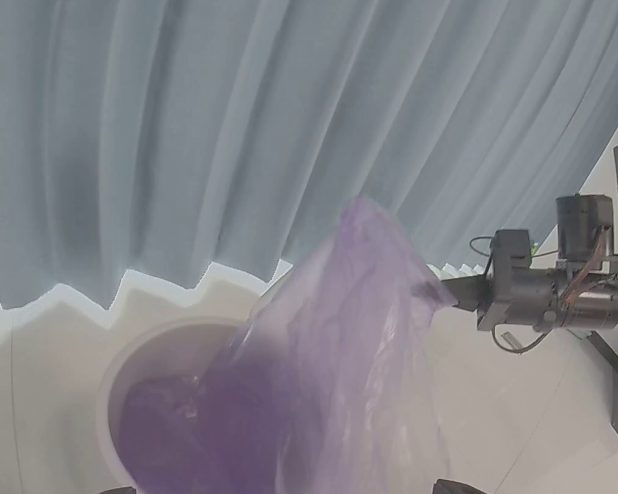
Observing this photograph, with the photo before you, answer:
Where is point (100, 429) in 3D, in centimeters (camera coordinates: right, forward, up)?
(-15.8, 17.8, -12.9)

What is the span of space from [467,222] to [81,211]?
1377mm

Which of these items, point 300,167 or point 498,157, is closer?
point 300,167

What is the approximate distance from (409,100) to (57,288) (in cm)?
95.6

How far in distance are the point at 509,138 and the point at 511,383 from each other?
35.21 inches

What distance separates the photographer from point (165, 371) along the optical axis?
1.016 ft

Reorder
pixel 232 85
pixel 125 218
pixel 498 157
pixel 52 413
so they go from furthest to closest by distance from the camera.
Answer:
pixel 498 157 > pixel 125 218 > pixel 232 85 > pixel 52 413

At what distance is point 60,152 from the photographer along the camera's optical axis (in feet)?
1.419

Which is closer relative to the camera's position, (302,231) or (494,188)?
(302,231)

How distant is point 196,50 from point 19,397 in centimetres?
62.9

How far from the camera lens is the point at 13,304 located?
43.1 centimetres

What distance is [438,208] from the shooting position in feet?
3.776

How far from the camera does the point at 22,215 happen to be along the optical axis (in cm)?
40.8

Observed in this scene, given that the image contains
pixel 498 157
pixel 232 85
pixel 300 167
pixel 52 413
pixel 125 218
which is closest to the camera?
pixel 52 413

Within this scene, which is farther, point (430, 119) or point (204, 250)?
point (430, 119)

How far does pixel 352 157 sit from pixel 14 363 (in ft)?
2.711

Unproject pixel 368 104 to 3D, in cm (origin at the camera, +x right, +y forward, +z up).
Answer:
(13.9, 72.9, 33.2)

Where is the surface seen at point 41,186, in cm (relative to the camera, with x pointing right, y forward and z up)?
(-44.4, 43.7, 13.0)

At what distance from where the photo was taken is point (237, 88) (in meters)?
0.509

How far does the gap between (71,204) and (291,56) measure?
487 mm

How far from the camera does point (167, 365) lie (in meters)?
0.309

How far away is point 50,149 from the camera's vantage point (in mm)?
428

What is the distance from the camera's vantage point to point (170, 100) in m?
0.515
